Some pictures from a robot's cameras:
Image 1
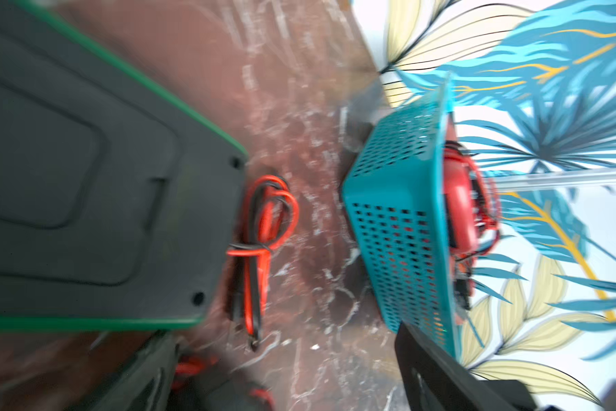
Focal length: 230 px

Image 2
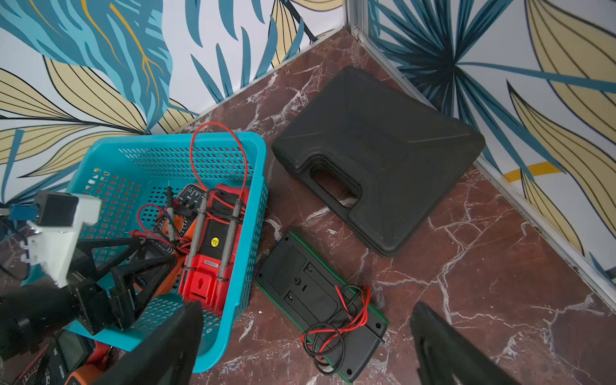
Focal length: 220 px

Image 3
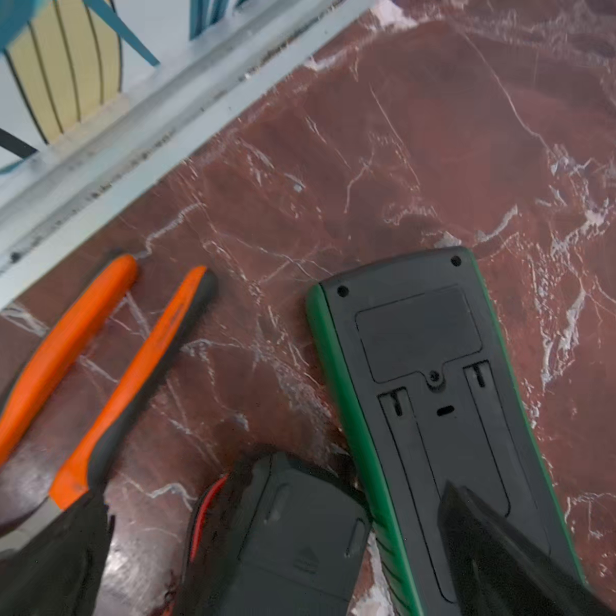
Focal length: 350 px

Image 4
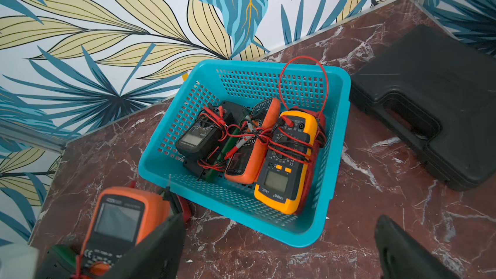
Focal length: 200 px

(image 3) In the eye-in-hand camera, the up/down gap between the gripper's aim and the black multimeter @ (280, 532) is 42 mm down.
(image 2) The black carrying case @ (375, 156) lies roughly 236 mm from the fingertips.
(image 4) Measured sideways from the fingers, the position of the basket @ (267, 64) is 21 mm left.
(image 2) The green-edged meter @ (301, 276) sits 212 mm from the gripper's fingertips.
